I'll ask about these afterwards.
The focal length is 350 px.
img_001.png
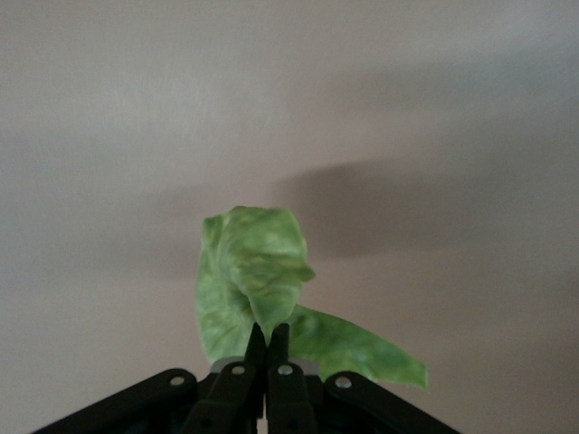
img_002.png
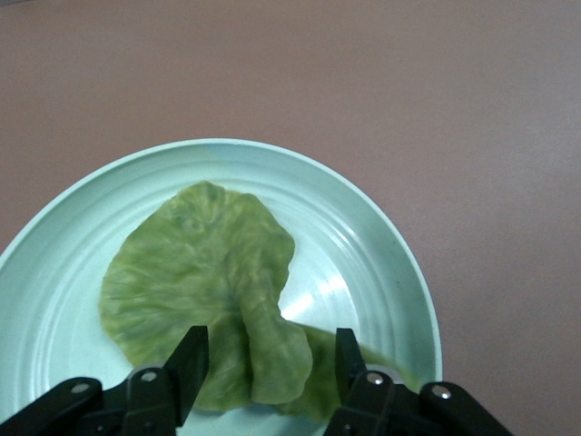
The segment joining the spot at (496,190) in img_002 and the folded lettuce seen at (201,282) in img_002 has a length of 19 centimetres.
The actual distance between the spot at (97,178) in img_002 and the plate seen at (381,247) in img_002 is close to 14 centimetres.
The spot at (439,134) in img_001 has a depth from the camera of 30 centimetres.
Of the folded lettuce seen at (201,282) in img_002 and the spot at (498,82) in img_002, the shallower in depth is the folded lettuce seen at (201,282) in img_002.
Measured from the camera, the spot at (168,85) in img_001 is 30 centimetres away.
